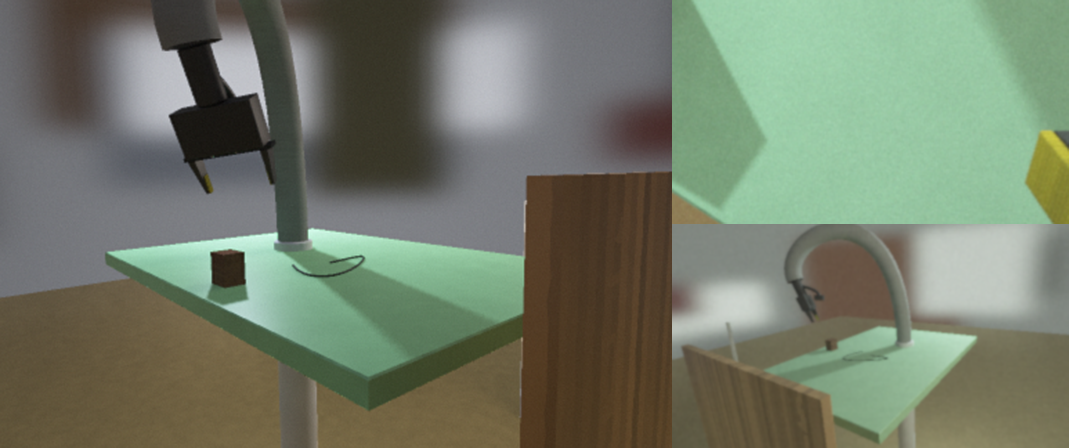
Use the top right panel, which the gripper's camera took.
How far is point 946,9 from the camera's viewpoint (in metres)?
0.26

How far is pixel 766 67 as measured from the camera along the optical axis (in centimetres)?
23.5

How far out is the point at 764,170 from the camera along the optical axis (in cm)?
24.3

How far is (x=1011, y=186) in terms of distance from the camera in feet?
0.94

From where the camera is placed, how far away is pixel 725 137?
234mm
